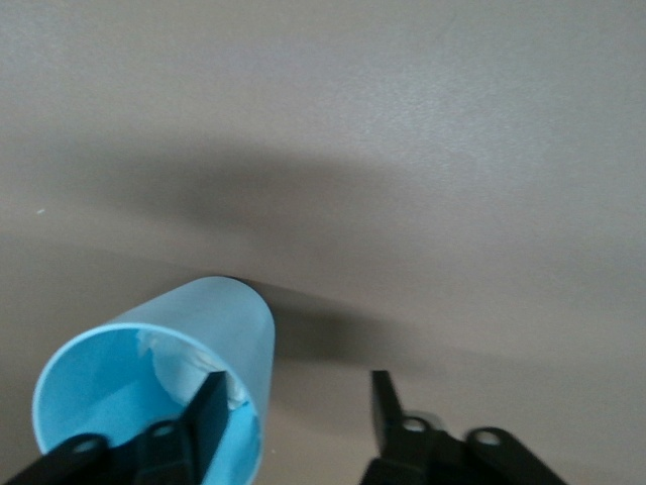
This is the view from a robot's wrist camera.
1. The surface at (596, 105) to the cup at (151, 384), how far?
0.236 meters
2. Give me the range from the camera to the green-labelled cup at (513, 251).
not visible
